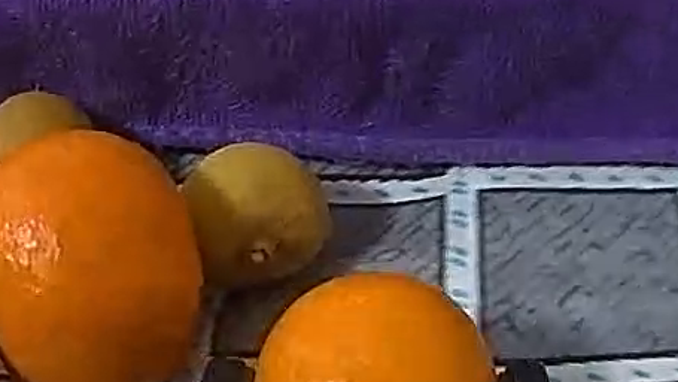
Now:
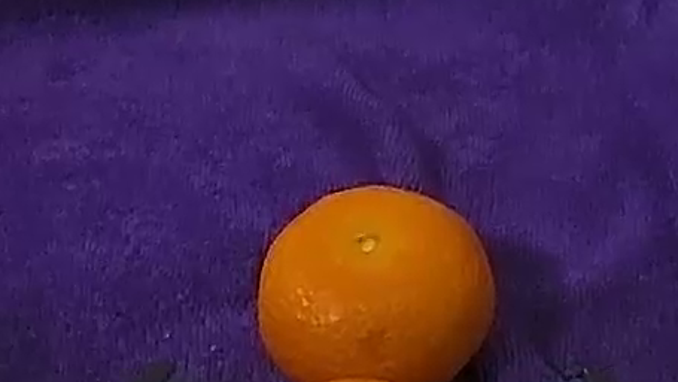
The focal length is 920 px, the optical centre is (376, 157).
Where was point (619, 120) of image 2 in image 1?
out of view
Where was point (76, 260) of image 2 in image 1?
out of view
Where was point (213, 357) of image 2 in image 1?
out of view
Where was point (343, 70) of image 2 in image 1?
out of view
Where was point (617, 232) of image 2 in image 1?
out of view
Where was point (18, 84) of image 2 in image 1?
out of view
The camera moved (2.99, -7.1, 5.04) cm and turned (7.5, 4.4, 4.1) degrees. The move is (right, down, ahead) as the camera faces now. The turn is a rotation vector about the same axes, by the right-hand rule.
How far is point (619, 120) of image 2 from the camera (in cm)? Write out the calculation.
In image 1: out of view, so can't triangulate
Depth ≈ 21.0 cm
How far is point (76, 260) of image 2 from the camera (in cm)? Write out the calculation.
In image 1: out of view, so can't triangulate
Depth ≈ 19.2 cm
